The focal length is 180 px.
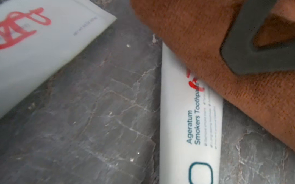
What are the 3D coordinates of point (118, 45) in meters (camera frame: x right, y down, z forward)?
(-0.017, -0.028, 0.131)

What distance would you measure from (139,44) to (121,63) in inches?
0.74

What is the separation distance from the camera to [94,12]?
0.14 m

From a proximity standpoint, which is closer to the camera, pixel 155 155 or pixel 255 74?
pixel 255 74

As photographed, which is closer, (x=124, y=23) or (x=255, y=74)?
(x=255, y=74)

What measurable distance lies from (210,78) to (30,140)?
95 millimetres

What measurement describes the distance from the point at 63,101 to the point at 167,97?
0.06 meters

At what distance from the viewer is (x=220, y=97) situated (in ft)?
0.34

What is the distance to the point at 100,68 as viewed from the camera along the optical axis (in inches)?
4.86

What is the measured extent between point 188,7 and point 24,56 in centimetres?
9.3

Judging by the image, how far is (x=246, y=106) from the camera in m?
0.09

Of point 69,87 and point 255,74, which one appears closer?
point 255,74

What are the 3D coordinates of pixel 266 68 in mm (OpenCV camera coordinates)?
(53, -10, 75)

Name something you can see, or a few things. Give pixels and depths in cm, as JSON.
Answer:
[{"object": "toothpaste tube", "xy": [189, 130], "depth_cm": 8.9}]

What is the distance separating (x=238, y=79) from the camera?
0.289ft

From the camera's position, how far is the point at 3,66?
11.7 centimetres

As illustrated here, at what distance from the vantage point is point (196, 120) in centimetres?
9.1

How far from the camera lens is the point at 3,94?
0.11m
